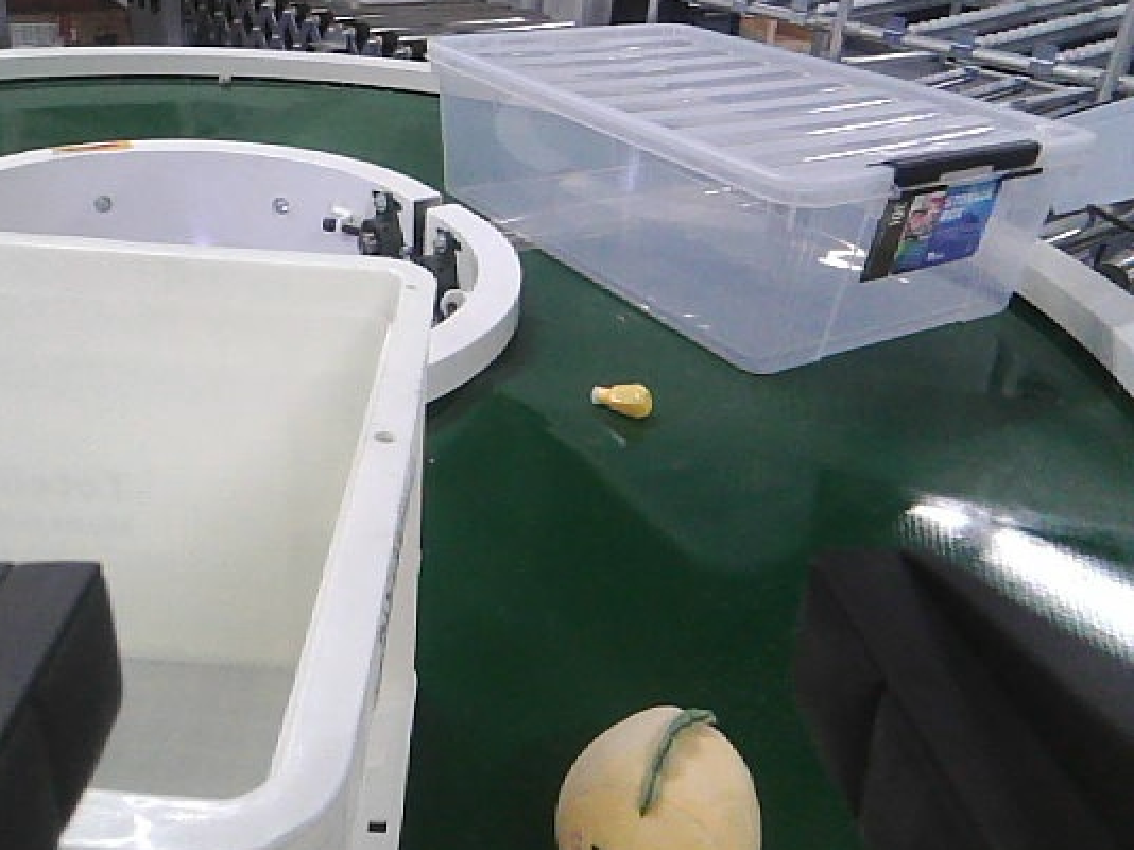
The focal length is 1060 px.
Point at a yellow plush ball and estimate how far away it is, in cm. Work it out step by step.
Location: (661, 806)
Edges: (557, 800), (759, 800)
Size in the image = 759 − 557 = 202 px
Physical size ≈ 7.6 cm
Distance from the camera = focal length × physical size / size in the image = 1060 × 7.6 / 202 = 39.9 cm
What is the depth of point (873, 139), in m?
0.889
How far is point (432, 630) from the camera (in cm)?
55.8
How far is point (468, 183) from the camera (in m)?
1.173
